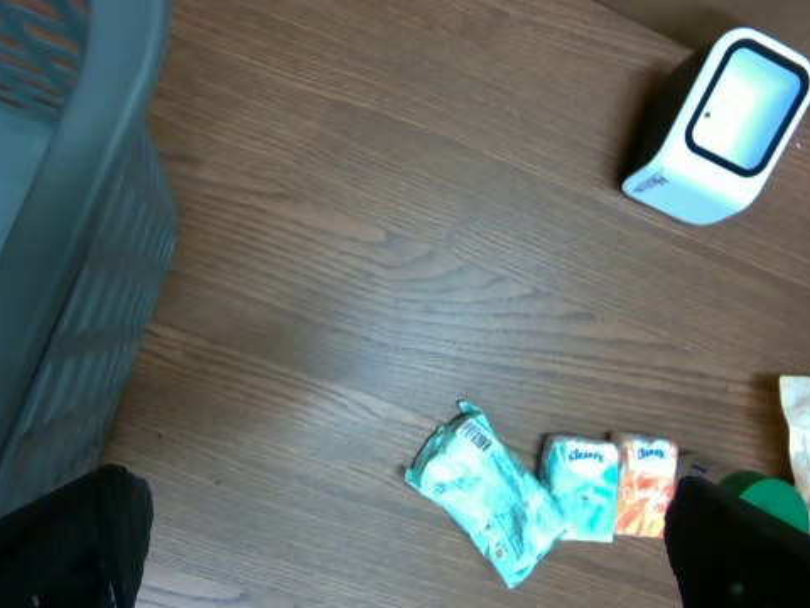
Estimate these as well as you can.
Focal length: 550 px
- the teal packet located at (466, 472) real width: 66 millimeters.
- length of the teal packet located at (466, 472): 117 millimeters.
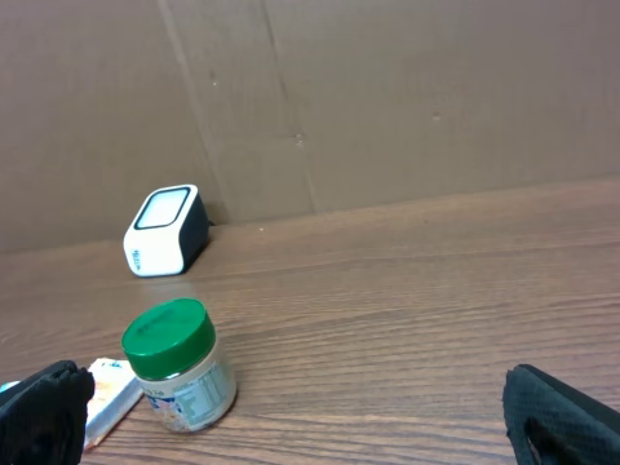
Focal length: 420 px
- the jar real width: 62 millimeters.
- length of the jar: 99 millimeters.
